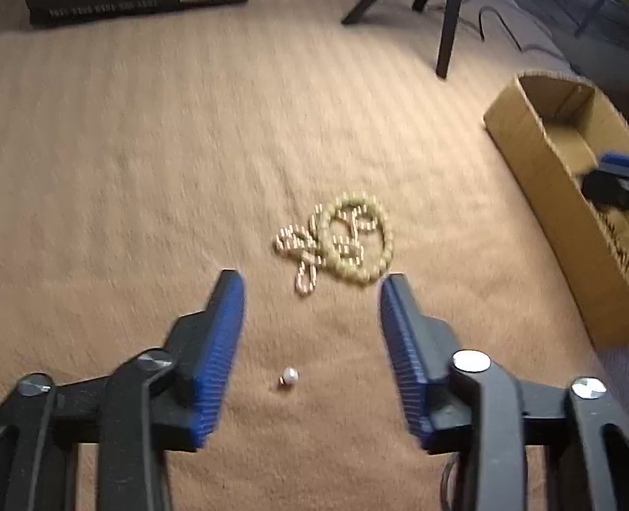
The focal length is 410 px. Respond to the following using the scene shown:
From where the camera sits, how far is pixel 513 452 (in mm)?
56

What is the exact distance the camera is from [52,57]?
0.273 m

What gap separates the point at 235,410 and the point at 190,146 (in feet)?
0.592

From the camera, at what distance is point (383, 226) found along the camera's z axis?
0.284 m

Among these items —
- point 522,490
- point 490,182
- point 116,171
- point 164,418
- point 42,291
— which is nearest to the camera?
point 522,490

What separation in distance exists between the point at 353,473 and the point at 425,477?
4.5 centimetres

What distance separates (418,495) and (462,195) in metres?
0.229

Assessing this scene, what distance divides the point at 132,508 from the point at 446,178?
1.052ft

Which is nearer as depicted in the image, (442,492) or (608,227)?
(442,492)

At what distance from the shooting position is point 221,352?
0.299 feet

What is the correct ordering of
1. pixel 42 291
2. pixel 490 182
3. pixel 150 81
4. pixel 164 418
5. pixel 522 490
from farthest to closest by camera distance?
pixel 490 182, pixel 150 81, pixel 42 291, pixel 164 418, pixel 522 490

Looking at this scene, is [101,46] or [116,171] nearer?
[116,171]

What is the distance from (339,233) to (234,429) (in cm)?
14.3

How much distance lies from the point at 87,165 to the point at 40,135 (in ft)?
0.168

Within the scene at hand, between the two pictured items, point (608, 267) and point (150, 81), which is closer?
point (608, 267)

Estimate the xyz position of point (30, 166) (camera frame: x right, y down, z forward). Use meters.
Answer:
(-0.199, -0.053, 0.231)

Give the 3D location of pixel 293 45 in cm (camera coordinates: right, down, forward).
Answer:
(-2.0, -19.8, 35.2)

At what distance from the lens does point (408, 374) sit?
8.4 centimetres

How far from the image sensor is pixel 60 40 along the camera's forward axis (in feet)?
0.928

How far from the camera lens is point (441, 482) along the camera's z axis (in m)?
0.216

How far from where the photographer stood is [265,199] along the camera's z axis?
272 mm

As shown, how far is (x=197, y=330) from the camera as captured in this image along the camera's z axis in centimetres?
9.2

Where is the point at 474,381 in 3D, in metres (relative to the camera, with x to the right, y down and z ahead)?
(0.031, 0.026, 0.075)
